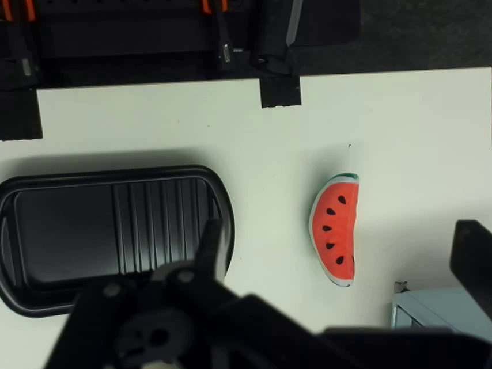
the watermelon slice width estimate ... 5 centimeters
the watermelon slice longest visible dimension ... 13 centimeters
the watermelon slice distance from lens ... 50 centimeters
